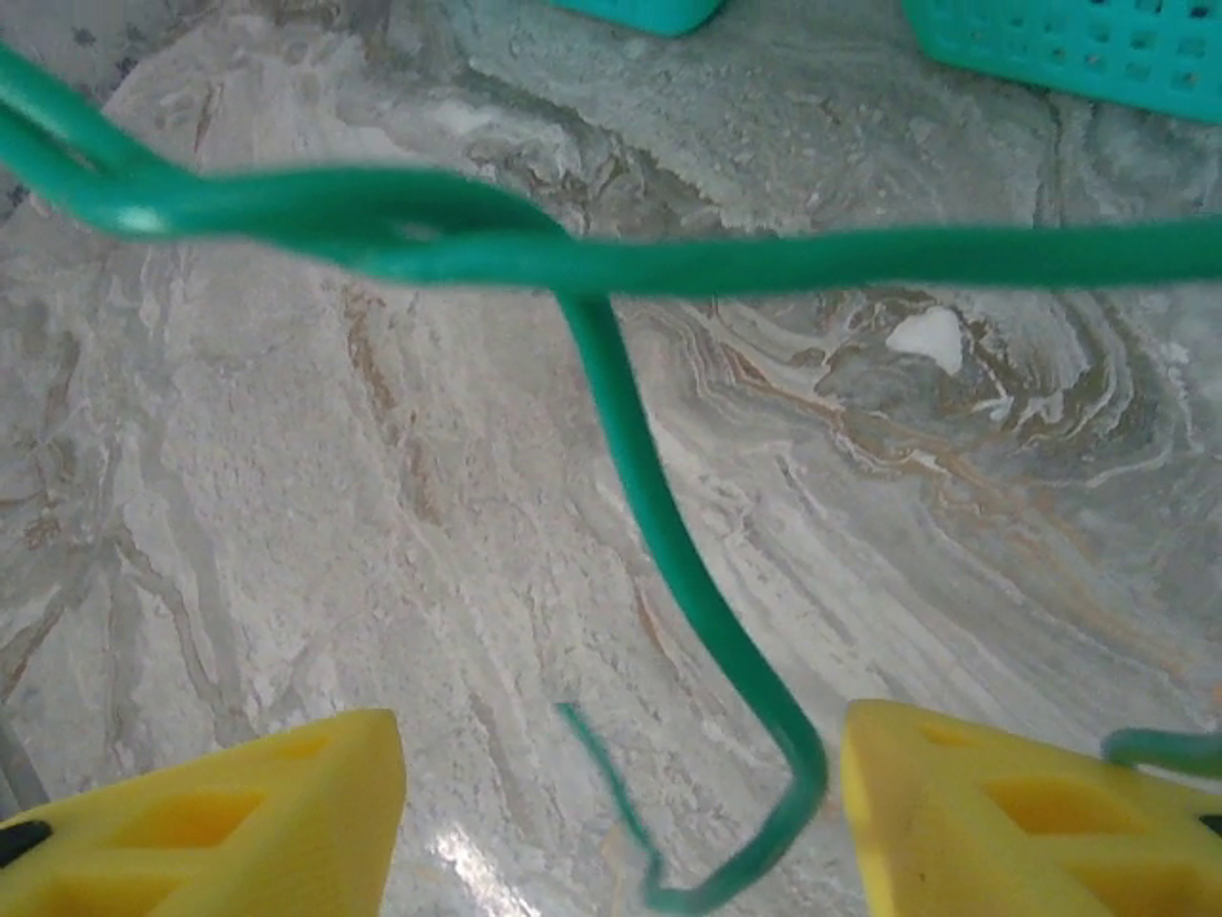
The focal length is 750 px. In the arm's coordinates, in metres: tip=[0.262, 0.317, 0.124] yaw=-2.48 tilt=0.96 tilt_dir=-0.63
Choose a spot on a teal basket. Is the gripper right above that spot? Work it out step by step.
Teal basket: pixel (1131, 52)
Spot straight below the gripper: (784, 781)
Offset right in the picture ≈ 0.114 m
Offset up in the picture ≈ 0.163 m
Picture right, in the arm's axes = (cos(yaw), sin(yaw)) = (cos(-2.48), sin(-2.48)) = (-0.789, -0.614)
Picture up, in the arm's axes = (-sin(yaw), cos(yaw)) = (0.614, -0.789)
Move = offset right × picture right + offset up × picture up = 0.114 × (-0.789, -0.614) + 0.163 × (0.614, -0.789) = (0.010, -0.199) m
Target = tip + move = (0.262, 0.317) + (0.010, -0.199) = (0.272, 0.118) m
Length of the move = √(0.010² + (-0.199)²) = 0.199 m
Lined up (within 0.02 m)? 0.199 ≥ 0.02, so no
